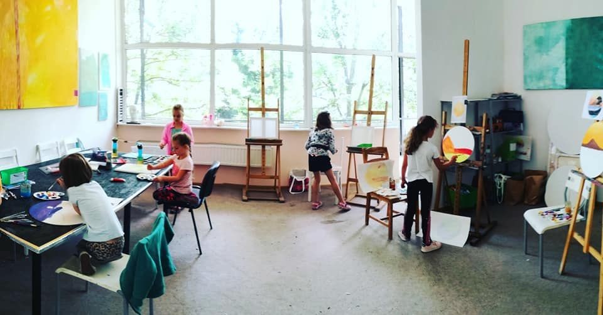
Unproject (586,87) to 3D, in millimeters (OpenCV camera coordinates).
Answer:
(3365, -826, 5359)

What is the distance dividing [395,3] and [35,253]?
5953 mm

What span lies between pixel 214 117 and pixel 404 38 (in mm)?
3150

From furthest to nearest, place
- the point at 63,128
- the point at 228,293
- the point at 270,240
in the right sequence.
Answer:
1. the point at 63,128
2. the point at 270,240
3. the point at 228,293

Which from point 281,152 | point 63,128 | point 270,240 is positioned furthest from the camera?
point 281,152

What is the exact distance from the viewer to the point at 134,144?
6.48m

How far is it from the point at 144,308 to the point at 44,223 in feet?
2.78

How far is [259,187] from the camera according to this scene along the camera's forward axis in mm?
6449

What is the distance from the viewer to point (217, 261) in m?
3.79

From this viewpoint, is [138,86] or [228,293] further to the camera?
[138,86]

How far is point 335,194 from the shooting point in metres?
5.93

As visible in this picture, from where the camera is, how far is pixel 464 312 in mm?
2971

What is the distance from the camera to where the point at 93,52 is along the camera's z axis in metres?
5.77

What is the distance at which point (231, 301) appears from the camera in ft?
10.2

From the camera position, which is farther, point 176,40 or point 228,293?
point 176,40

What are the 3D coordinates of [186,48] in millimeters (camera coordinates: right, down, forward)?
(-1668, -1577, 6578)

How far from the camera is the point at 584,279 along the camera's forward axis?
3451 millimetres

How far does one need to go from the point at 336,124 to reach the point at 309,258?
10.4 ft

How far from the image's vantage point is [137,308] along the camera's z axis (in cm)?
228

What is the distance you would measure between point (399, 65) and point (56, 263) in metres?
5.30

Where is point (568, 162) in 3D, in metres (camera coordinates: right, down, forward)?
(3.17, 0.06, 5.39)

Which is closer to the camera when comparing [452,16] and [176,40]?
[452,16]

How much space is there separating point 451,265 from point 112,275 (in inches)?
103
